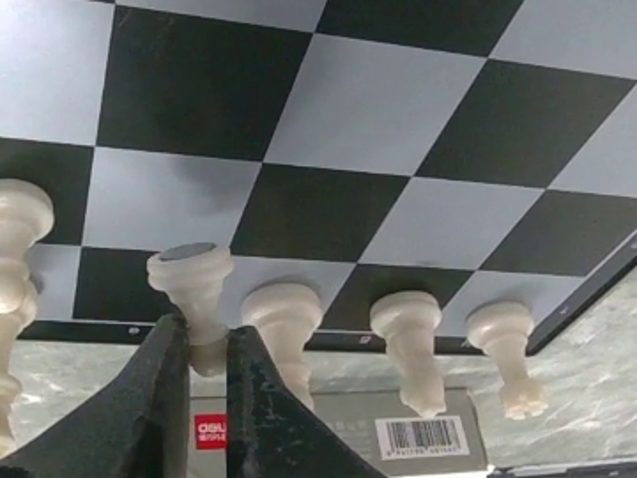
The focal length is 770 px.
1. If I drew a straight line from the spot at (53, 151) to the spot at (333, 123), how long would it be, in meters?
0.051 meters
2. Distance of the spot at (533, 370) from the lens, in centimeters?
28.9 centimeters
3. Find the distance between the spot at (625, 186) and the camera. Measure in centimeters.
17.1 centimeters
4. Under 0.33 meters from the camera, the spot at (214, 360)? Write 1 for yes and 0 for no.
1
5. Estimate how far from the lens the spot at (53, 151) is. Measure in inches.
5.3 inches
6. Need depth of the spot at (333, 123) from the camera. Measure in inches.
5.5 inches
